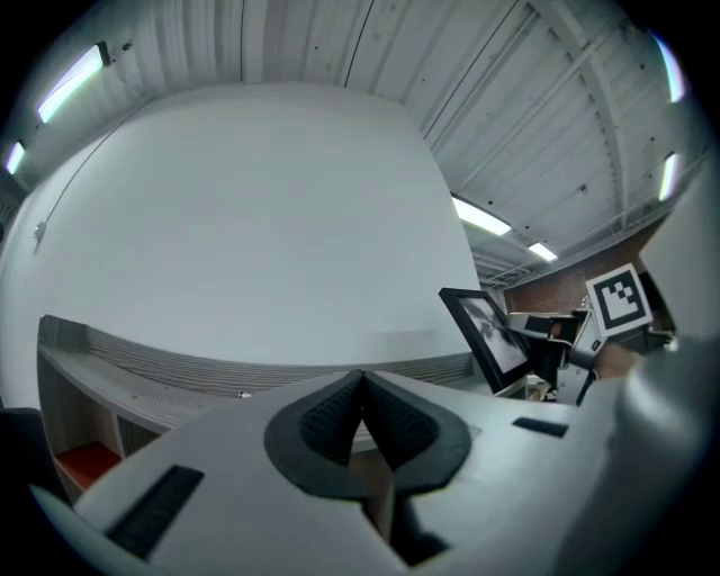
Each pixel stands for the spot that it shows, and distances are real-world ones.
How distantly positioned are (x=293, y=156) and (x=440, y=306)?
1.704ft

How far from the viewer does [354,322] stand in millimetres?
279

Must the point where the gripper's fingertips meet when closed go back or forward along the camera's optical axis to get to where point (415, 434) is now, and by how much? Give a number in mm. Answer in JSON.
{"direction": "back", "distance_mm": 53}

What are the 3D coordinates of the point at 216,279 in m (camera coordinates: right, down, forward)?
(-0.238, -0.013, 0.234)

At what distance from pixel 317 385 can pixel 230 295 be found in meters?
0.242

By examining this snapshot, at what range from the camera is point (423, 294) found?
34.0 cm

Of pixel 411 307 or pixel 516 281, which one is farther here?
pixel 516 281

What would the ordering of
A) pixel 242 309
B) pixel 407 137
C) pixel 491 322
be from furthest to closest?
1. pixel 407 137
2. pixel 242 309
3. pixel 491 322

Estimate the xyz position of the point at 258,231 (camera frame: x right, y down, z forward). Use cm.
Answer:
(-18.8, -10.5, 28.0)

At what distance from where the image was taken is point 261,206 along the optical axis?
297mm

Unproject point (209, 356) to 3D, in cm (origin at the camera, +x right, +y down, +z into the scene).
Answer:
(-22.2, 10.1, 19.3)

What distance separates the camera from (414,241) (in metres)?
0.381

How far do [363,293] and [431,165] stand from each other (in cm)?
63.0

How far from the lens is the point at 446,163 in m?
1.358

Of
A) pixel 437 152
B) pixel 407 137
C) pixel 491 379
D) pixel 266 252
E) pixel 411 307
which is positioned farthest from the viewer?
pixel 437 152

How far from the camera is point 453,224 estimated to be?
0.466 m

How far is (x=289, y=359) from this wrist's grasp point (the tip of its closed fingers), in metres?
0.172

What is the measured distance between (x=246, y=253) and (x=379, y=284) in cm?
24.5

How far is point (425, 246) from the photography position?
0.388m

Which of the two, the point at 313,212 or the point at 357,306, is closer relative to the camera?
the point at 357,306

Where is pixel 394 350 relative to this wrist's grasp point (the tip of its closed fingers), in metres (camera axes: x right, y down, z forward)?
(0.052, 0.056, 0.173)

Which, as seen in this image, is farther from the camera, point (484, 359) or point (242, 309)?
point (242, 309)

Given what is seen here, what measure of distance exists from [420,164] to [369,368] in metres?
0.685

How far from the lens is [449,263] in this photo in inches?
15.65

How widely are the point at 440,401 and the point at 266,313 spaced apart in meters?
0.255

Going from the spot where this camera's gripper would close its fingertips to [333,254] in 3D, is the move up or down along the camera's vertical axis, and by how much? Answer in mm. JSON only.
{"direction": "up", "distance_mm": 114}

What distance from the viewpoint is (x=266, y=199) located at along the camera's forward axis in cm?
30.4
